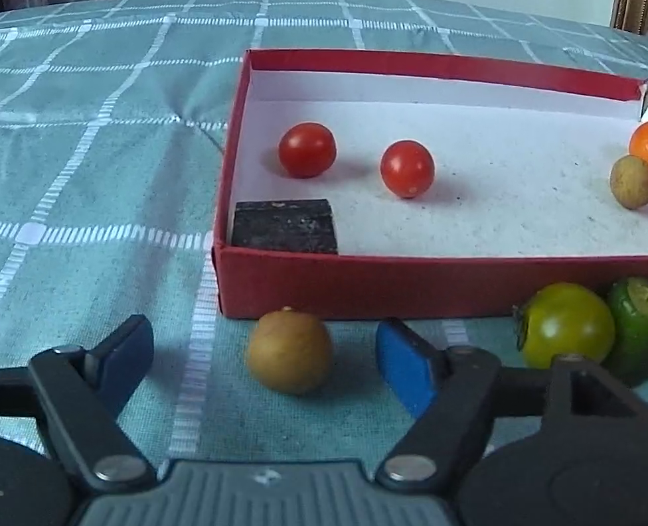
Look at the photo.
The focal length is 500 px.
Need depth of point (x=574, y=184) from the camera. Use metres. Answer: Roughly 0.259 metres from the viewpoint.
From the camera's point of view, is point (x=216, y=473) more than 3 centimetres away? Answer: Yes.
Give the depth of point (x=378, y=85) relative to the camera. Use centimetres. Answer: Maybe 30.6 centimetres.
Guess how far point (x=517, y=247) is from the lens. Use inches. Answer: Its depth is about 8.5 inches.
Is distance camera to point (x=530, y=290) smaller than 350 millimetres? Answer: Yes.
